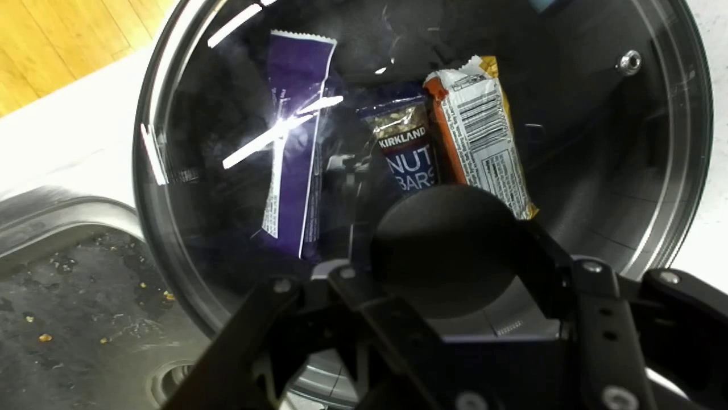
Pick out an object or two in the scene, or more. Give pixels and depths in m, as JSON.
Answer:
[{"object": "knob", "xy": [443, 247], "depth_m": 0.157}]

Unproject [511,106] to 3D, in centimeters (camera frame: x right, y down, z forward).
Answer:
(9.2, -6.2, 26.4)

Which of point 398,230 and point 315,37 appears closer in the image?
point 398,230

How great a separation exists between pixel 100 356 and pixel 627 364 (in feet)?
1.957

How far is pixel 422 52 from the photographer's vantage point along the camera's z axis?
25.2 centimetres

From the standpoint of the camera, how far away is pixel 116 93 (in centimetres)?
26.0

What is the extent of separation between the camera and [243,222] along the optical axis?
26.5 centimetres

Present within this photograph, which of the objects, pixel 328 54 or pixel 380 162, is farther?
pixel 380 162

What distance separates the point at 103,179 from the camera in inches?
11.17

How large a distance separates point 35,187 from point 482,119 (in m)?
0.297

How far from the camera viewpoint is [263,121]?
249mm

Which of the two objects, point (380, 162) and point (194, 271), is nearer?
point (194, 271)

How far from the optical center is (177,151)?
218 millimetres

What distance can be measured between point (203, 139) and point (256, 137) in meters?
0.030

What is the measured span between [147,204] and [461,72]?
0.609 ft

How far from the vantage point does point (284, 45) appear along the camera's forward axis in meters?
0.234

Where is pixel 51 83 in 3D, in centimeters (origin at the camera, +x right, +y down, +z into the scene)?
(-93.4, -36.1, 123.7)

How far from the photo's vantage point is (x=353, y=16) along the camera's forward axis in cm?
24.3
